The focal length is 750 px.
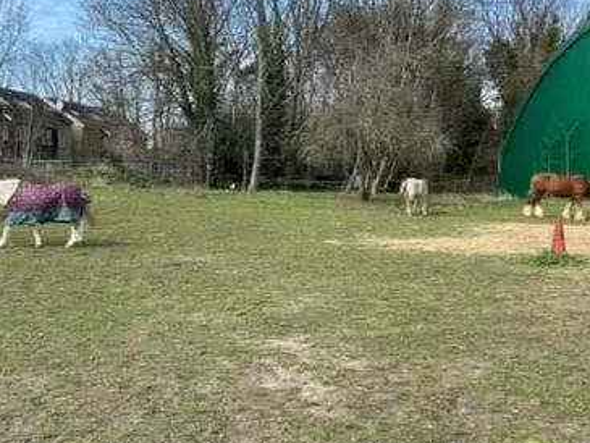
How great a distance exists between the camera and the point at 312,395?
4090 mm

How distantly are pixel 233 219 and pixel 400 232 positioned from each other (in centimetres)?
389

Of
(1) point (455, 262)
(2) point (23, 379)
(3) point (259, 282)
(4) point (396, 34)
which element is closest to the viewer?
(2) point (23, 379)

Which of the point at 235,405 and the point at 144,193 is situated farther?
the point at 144,193

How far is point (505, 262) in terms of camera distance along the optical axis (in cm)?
1035

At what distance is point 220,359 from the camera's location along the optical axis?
4.73 m

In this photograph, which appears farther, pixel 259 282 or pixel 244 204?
pixel 244 204

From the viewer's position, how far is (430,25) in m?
36.2

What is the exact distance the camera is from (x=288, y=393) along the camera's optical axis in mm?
4097

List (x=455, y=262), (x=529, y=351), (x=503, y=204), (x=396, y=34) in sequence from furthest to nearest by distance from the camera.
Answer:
1. (x=396, y=34)
2. (x=503, y=204)
3. (x=455, y=262)
4. (x=529, y=351)

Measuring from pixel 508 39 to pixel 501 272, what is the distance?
37.3 meters

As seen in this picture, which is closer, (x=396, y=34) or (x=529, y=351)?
(x=529, y=351)

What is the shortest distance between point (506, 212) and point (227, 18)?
19679 millimetres

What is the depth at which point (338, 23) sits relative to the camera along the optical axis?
36.8 metres

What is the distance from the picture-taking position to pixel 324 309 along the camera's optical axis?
21.4 feet

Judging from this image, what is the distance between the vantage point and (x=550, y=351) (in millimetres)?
5303

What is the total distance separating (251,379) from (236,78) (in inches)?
1376

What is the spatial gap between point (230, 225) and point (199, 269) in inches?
251

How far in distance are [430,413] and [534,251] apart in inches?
342

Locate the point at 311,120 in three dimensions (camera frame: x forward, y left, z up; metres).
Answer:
(29.67, -0.57, 3.97)

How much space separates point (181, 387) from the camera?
410cm

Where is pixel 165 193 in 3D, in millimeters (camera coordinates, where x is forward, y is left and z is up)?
(27483, 4840, 1057)

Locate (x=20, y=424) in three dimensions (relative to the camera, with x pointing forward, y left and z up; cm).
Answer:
(336, 128, -95)
